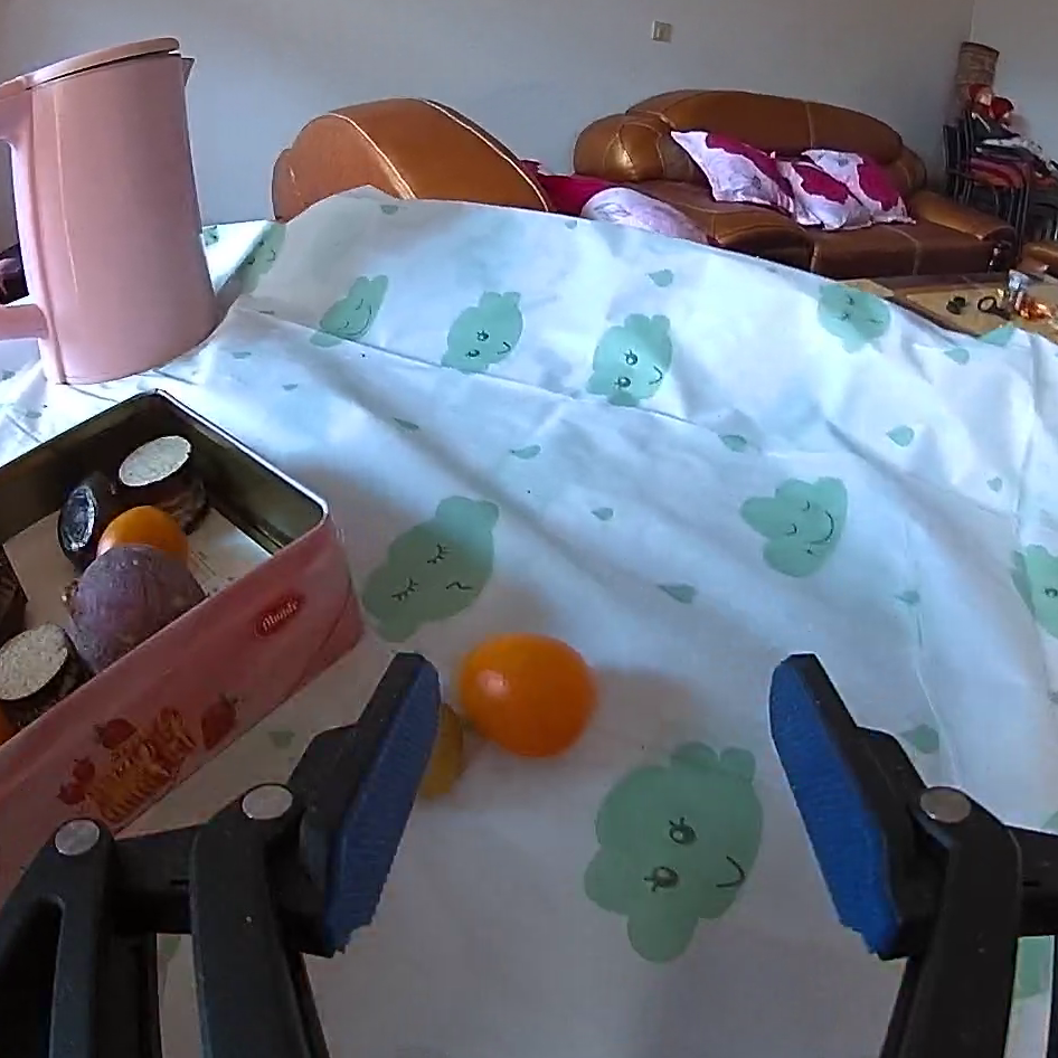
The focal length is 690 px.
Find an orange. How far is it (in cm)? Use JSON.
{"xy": [527, 690], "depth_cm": 17.3}
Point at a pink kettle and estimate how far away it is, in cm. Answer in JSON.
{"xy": [92, 130], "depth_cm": 28.0}
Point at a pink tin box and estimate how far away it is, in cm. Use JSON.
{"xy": [148, 700], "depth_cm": 14.4}
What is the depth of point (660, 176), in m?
2.320
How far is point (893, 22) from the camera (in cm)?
296.7
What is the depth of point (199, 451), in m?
0.251
